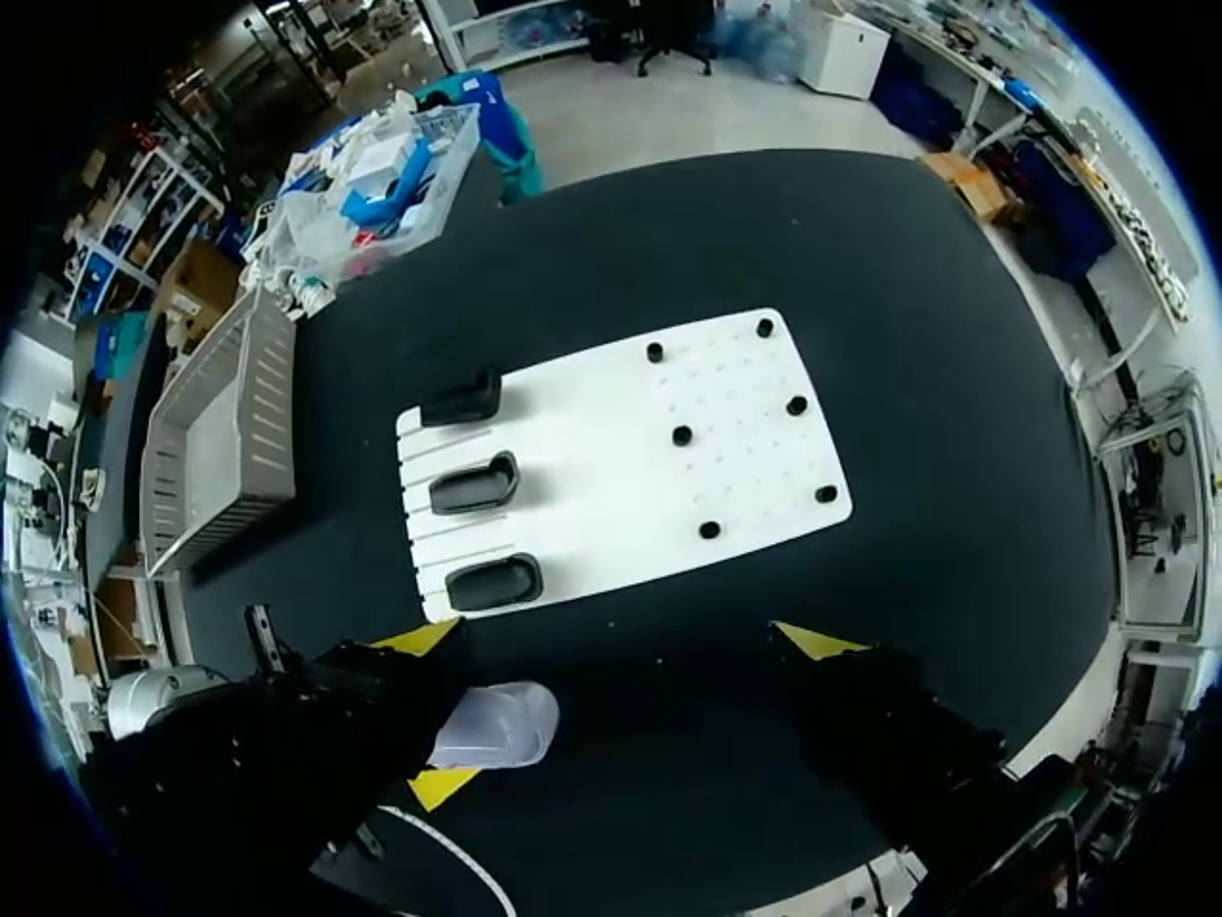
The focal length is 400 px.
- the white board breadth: 16.0cm
